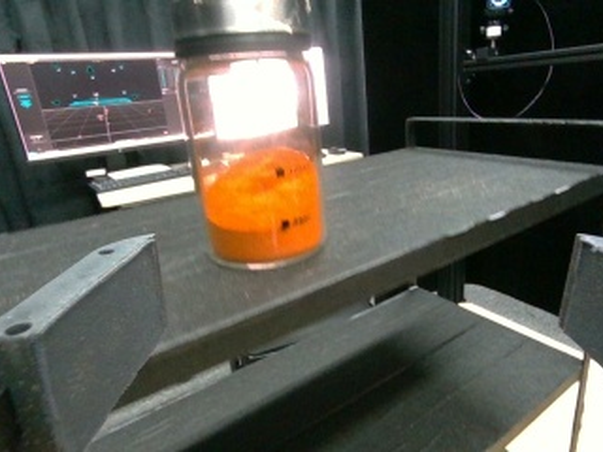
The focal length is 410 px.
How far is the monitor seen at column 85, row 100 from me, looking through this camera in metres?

1.82

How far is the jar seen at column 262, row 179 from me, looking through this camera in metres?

0.17

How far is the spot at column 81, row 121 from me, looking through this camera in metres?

1.82

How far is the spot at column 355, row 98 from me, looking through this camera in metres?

2.30

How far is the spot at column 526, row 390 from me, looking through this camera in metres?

0.29

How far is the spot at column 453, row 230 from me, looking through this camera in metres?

0.19

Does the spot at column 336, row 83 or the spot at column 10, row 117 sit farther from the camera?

spot at column 336, row 83

